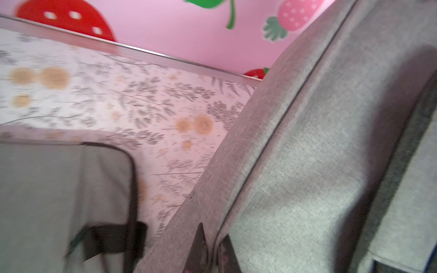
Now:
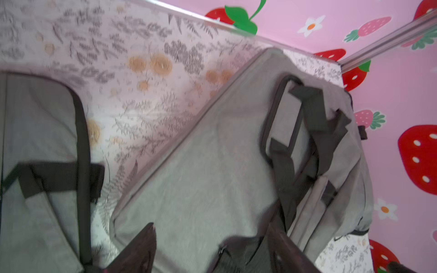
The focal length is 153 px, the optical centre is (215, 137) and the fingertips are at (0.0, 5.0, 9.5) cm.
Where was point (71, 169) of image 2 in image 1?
[122, 231]
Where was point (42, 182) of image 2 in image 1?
[100, 243]
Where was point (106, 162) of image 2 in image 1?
[149, 220]
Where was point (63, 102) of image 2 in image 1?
[120, 164]
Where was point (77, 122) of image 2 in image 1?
[130, 184]
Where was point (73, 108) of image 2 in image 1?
[127, 169]
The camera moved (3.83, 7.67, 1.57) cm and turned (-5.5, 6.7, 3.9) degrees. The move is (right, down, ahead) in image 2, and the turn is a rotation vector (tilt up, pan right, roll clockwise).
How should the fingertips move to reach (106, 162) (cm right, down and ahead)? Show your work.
Match in image 1: (149, 220)
Lens distortion: small, but non-square pixels can throw off triangulation
Depth: about 23.5 cm
Right of the camera: about -16.8 cm
Down from the camera: about 3.6 cm
Offset = (right, down, depth) - fingertips = (-16.8, 3.6, 23.5) - (0.0, 5.0, 9.5) = (-16.8, -1.4, 14.0) cm
Between the fingers? no
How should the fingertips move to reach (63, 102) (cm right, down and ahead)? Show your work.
Match in image 1: (120, 164)
Lens distortion: small
Without the rotation = (120, 164) rotated by (5.5, -6.7, -3.9) degrees = (97, 158)
Disparity in y = 158 - 102 = 56 px
Pixels from centre = 158 - 137 = 21 px
Depth = (focal length * move down - pixels from centre * move ahead) / disparity = (153 * 7.67 - 21 * 1.57) / 56 = (1173.51 - 32.97) / 56 = 1140.54 / 56 = 20.4 cm
Right of the camera: about -20.4 cm
Down from the camera: about -4.5 cm
Offset = (right, down, depth) - fingertips = (-20.4, -4.5, 20.4) - (0.0, 5.0, 9.5) = (-20.4, -9.5, 10.9) cm
Between the fingers? no
